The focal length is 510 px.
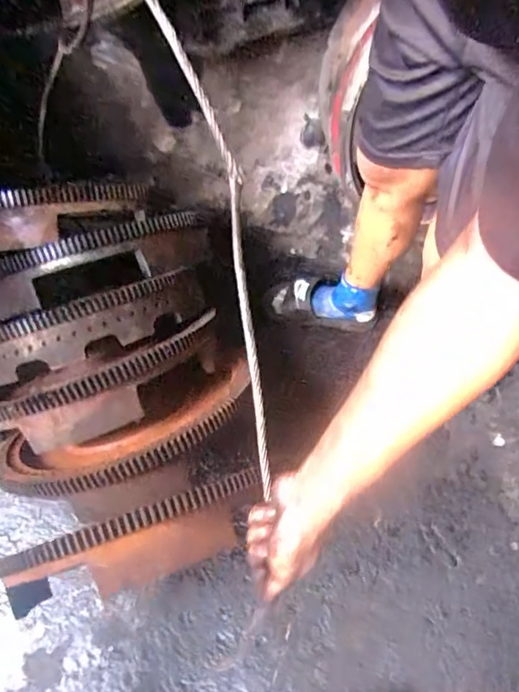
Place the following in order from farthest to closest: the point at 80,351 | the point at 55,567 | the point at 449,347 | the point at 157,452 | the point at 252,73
the point at 252,73, the point at 80,351, the point at 157,452, the point at 55,567, the point at 449,347

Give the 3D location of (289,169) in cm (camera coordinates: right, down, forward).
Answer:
(8.8, -46.0, 143.9)

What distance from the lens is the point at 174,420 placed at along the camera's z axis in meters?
0.904

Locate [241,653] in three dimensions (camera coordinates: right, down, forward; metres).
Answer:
(-0.038, 0.634, 0.974)

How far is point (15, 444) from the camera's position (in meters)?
0.960

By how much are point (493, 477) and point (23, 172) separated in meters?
1.212

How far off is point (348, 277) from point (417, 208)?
27.7 cm

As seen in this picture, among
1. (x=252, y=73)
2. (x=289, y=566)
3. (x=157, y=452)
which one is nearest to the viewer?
(x=289, y=566)

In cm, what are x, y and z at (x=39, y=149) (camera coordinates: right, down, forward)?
(-44.0, -38.9, 114.7)

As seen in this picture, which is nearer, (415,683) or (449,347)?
(449,347)

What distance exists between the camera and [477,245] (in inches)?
14.16

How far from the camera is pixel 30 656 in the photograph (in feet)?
3.294

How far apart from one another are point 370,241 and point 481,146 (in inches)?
18.47

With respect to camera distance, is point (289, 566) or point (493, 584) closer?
point (289, 566)

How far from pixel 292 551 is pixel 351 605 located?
2.356 feet

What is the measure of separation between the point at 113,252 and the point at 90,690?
0.868 meters

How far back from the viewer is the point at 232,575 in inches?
40.71

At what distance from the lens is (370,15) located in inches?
42.31

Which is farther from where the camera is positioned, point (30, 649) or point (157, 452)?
point (30, 649)

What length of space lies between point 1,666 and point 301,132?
1.410 meters

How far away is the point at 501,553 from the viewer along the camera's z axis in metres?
1.039

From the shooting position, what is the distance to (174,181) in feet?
4.885

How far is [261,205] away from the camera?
1462 mm
